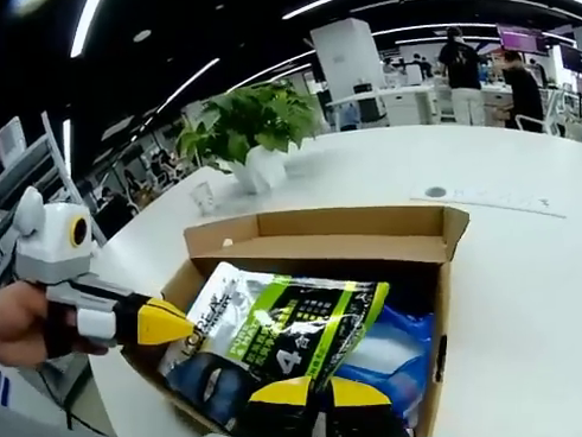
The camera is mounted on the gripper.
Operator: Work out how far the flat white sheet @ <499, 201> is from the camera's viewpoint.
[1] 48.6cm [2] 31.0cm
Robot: [2] 31.0cm
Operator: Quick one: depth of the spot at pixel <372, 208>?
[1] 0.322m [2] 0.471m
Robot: [1] 0.322m
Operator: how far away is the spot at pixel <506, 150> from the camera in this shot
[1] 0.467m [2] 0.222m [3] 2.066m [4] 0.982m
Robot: [1] 0.467m
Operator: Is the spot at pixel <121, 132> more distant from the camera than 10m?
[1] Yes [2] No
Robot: [2] No
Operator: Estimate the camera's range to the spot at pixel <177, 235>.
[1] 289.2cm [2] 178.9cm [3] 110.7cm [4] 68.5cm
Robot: [4] 68.5cm
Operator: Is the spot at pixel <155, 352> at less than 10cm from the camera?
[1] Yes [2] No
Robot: [2] No
